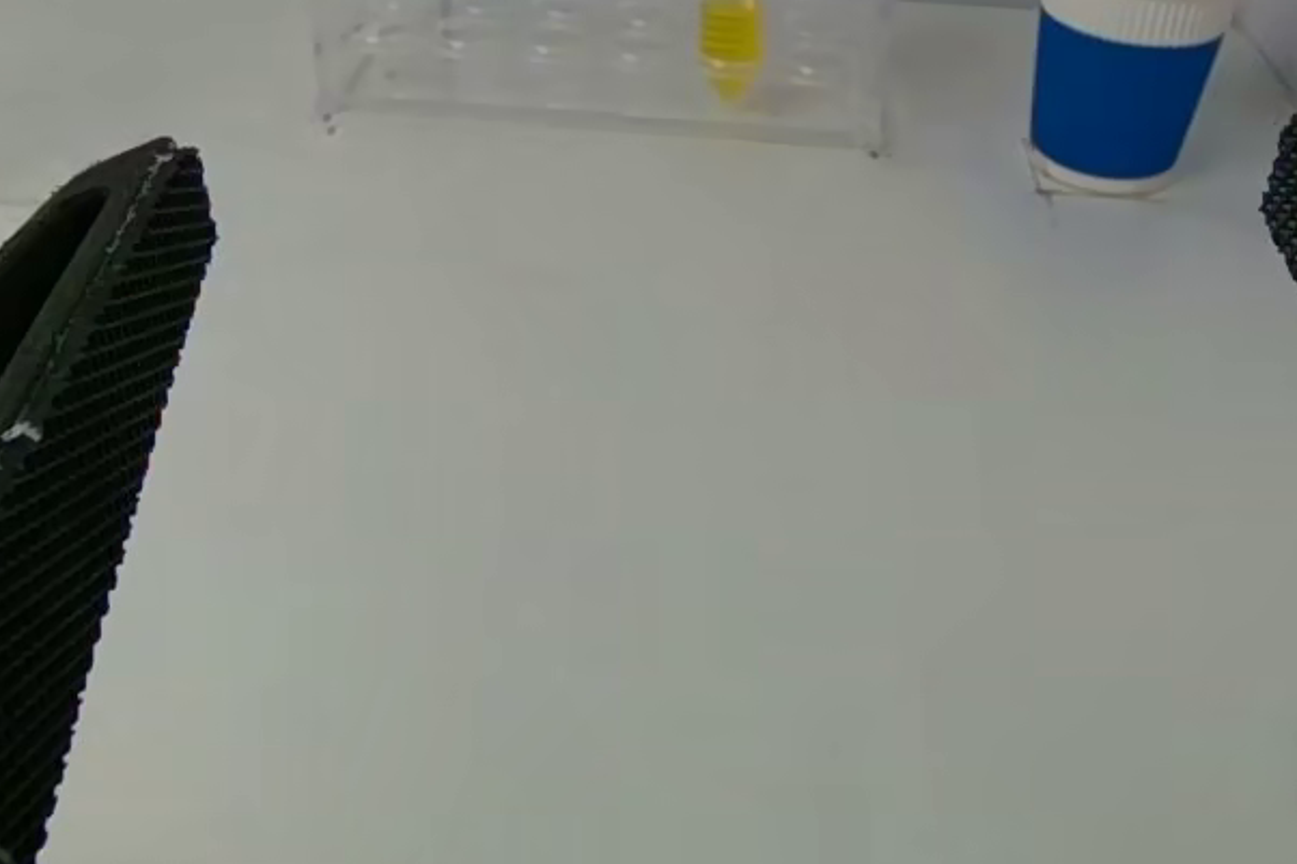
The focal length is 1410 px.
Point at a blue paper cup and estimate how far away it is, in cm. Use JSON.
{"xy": [1132, 35], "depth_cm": 51.2}
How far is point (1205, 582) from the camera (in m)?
0.377
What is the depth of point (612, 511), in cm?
39.2
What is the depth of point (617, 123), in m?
0.588
